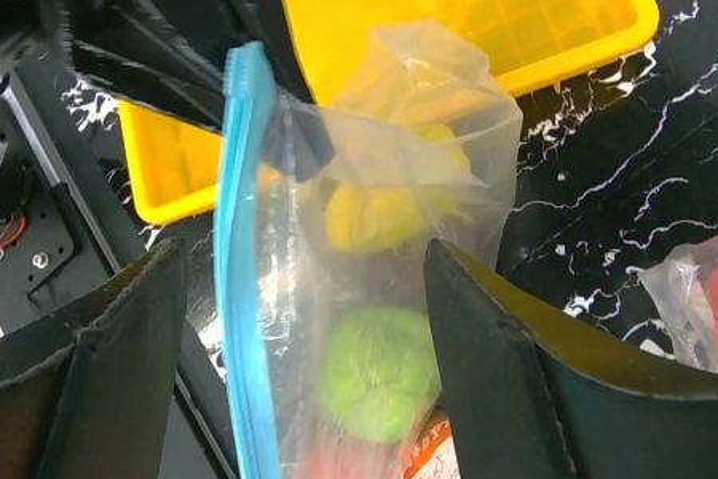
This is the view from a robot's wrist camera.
[request] distance left right from fingers to the blue zip strip near [246, 388]? In cm, please.
[reply] Best guess: 1.8 centimeters left.
